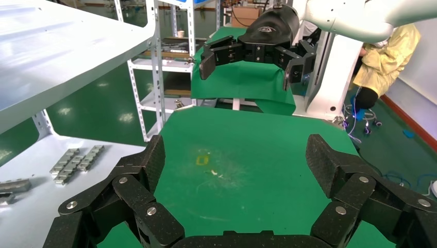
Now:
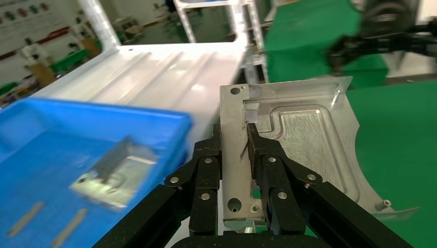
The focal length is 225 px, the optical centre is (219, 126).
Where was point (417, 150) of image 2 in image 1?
[279, 164]
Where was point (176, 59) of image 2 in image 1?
[66, 24]
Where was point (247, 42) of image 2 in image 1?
[155, 29]
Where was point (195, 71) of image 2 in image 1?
[80, 41]
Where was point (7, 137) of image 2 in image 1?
out of view
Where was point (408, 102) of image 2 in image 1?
[286, 123]
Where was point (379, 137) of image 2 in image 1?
[253, 148]
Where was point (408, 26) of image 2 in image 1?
[280, 42]
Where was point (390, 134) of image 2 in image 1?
[263, 147]
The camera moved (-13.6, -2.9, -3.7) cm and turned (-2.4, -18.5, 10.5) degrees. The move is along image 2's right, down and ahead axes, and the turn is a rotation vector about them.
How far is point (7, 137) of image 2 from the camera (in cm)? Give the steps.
In image 1: out of view, so can't triangulate
Estimated depth ≈ 48.7 cm
